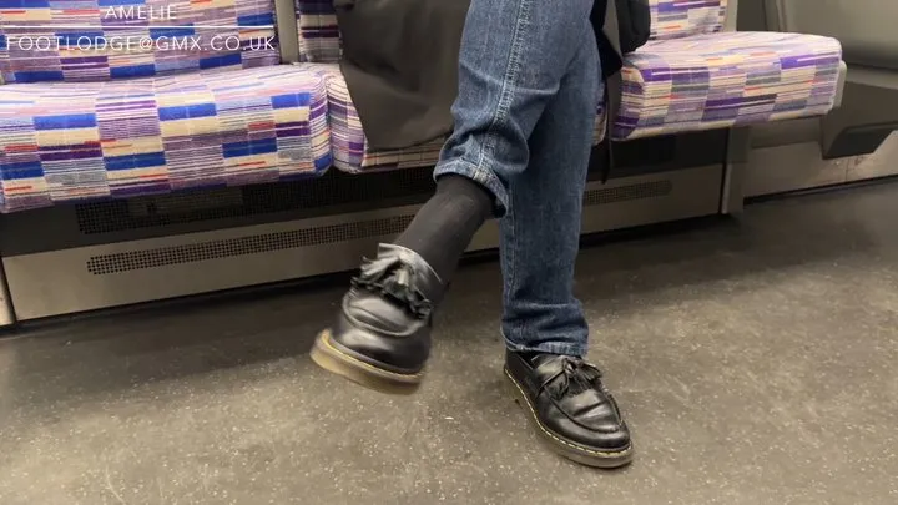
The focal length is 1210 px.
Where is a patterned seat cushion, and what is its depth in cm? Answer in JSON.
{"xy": [356, 139], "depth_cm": 203.1}
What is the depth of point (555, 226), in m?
1.843
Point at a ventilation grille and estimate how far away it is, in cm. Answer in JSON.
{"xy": [317, 236], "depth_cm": 248.6}
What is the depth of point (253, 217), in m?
2.421
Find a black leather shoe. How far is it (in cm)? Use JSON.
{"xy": [383, 323], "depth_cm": 156.4}
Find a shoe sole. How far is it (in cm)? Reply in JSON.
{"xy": [568, 444], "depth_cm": 182.6}
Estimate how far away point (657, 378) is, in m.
2.039
